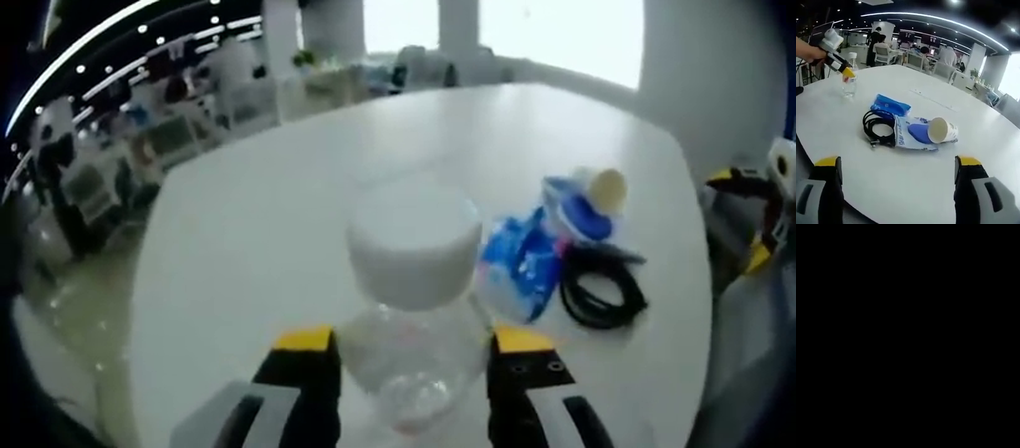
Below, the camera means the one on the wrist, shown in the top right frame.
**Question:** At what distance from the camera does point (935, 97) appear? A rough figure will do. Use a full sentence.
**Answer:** Point (935, 97) lies at roughly 62 cm from the camera.

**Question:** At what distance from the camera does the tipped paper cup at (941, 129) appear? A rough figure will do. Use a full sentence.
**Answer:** The tipped paper cup at (941, 129) lies at roughly 28 cm from the camera.

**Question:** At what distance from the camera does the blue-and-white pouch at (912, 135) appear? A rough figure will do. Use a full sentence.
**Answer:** The blue-and-white pouch at (912, 135) lies at roughly 30 cm from the camera.

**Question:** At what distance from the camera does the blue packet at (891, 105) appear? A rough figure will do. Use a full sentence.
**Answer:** The blue packet at (891, 105) lies at roughly 38 cm from the camera.

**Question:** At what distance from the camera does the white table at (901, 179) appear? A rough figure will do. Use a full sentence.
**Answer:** The white table at (901, 179) lies at roughly 20 cm from the camera.

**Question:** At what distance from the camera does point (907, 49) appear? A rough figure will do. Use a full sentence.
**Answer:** Point (907, 49) lies at roughly 321 cm from the camera.

